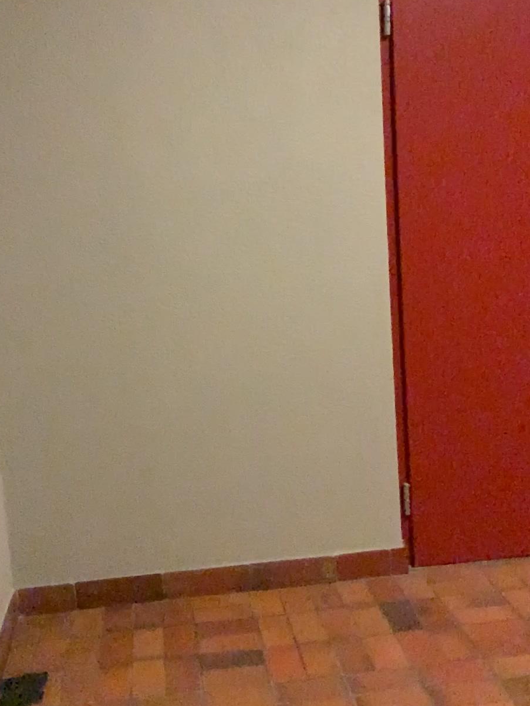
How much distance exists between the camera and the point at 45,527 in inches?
125

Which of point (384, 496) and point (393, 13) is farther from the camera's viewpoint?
point (384, 496)

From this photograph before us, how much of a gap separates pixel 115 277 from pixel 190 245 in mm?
266

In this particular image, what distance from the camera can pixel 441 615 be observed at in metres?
3.03

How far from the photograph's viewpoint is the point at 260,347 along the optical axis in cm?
315

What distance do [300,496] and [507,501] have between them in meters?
0.76

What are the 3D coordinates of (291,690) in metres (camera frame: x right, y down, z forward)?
(0.07, 0.93, 2.64)

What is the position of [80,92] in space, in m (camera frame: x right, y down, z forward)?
(-0.59, -0.83, 2.92)

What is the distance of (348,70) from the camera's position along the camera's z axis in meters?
3.01

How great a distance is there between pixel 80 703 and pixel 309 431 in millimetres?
1141

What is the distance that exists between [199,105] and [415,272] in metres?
0.92

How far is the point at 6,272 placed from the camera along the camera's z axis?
3.00 m

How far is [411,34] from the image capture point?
3051mm

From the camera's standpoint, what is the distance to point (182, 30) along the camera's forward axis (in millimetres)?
2923

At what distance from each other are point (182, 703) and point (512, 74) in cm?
222

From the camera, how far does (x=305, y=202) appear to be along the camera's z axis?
308cm

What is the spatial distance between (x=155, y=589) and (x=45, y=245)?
1232mm

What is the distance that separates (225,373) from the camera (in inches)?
124

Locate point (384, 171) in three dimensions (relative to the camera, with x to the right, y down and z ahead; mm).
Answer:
(397, -605, 3106)
